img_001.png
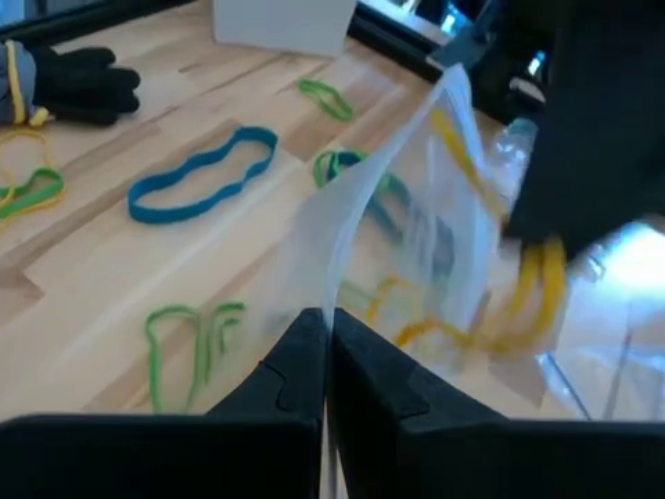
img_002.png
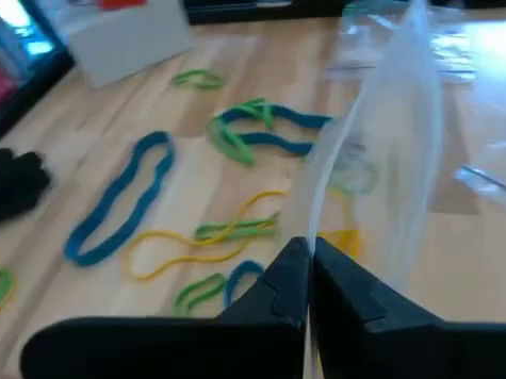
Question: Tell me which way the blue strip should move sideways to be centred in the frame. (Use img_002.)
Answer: Right

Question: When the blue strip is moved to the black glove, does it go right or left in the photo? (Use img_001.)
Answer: Left

